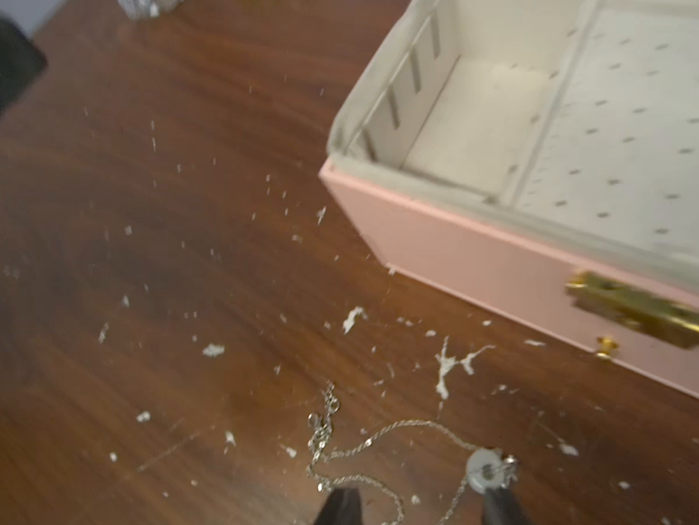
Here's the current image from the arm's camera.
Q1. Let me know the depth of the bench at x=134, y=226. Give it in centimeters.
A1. 31.1 cm from the camera.

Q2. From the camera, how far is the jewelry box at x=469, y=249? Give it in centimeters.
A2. Close to 14.7 cm.

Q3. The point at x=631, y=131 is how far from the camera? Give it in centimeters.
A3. I'd say 13.6 cm.

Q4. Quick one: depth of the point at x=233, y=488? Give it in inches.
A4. Around 7.9 in.

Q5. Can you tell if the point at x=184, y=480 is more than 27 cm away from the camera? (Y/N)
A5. N

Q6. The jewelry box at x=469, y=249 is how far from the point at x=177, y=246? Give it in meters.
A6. My estimate is 0.213 m.

